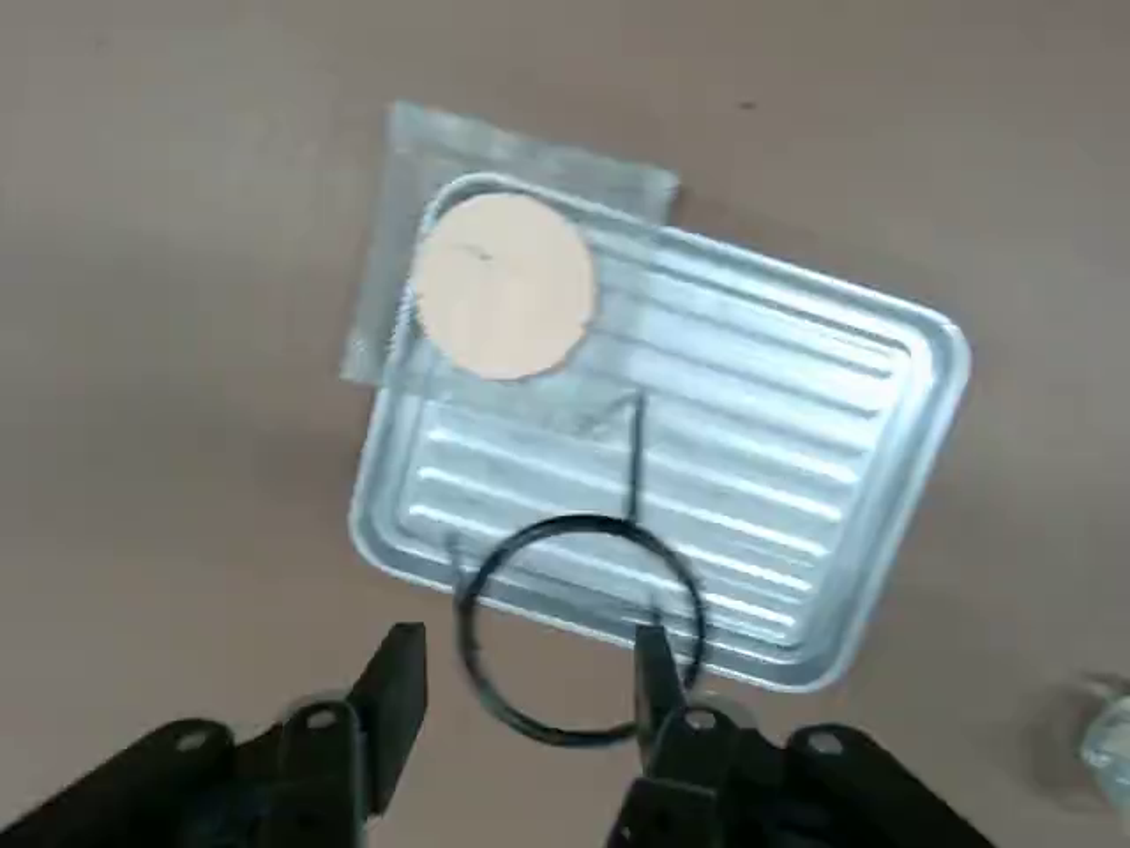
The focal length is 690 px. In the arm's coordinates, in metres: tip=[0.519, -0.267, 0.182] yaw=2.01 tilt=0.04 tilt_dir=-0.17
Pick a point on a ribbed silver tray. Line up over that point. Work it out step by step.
Ribbed silver tray: at (806, 389)
Going straight down, the gripper lands at: (565, 477)
Error right in the image: about 0.115 m
Error up in the image: about 0.044 m
Image right, in the arm's axes = (cos(yaw), sin(yaw)) = (cos(2.01), sin(2.01)) = (-0.425, 0.905)
Image up, in the arm's axes = (-sin(yaw), cos(yaw)) = (-0.905, -0.425)
Move = error right * image right + error up * image up = 0.115 * (-0.425, 0.905) + 0.044 * (-0.905, -0.425) = (-0.089, 0.085) m
New position = tip + move = (0.519, -0.267) + (-0.089, 0.085) = (0.430, -0.182) m
Distance to move = sqrt((-0.089)^2 + 0.085^2) = 0.123 m
Lined up to begin with (within 0.02 m)? 0.123 >= 0.02, so no
